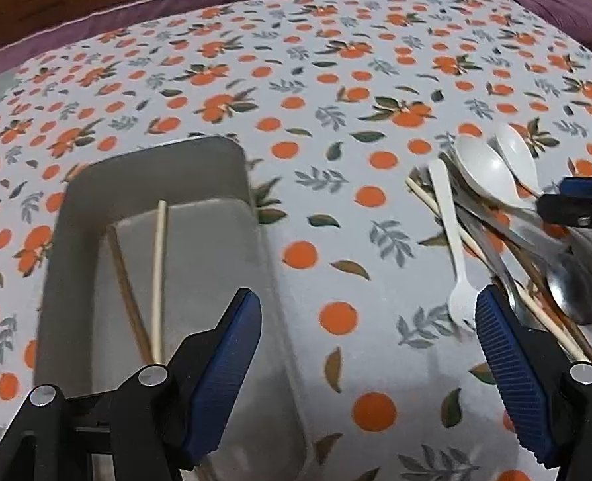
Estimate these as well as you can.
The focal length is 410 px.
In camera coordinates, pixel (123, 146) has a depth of 34.2 cm.
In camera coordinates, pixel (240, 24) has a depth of 49.6 cm.
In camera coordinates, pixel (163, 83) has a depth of 40.7 cm.
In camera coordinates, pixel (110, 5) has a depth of 100.3 cm.
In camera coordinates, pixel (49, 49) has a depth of 84.0 cm.
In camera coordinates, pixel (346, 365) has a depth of 20.6 cm.
